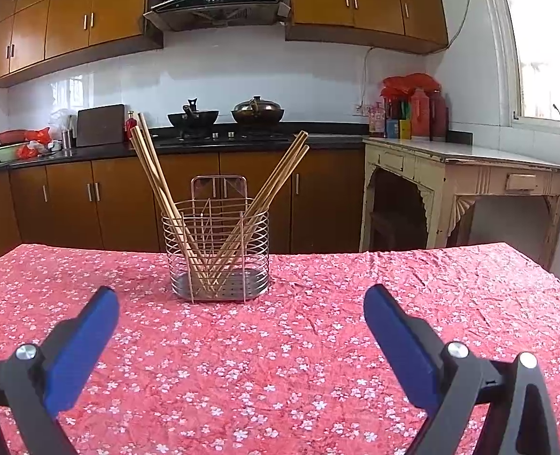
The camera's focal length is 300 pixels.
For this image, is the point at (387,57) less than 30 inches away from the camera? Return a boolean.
false
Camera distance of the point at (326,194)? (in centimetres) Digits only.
157.9
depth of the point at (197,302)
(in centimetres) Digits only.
40.5
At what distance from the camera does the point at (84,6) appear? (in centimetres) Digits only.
120.0
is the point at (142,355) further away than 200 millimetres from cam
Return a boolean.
true
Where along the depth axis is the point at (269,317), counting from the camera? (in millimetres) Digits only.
380
